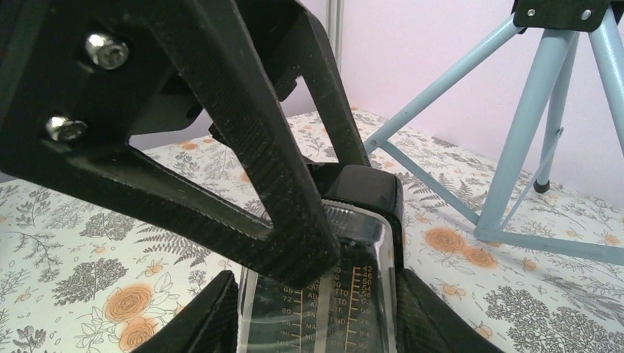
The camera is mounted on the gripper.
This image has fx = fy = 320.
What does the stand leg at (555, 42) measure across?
1.8 centimeters
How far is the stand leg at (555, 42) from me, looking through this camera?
22.2 centimeters
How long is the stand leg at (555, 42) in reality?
17.8 centimeters
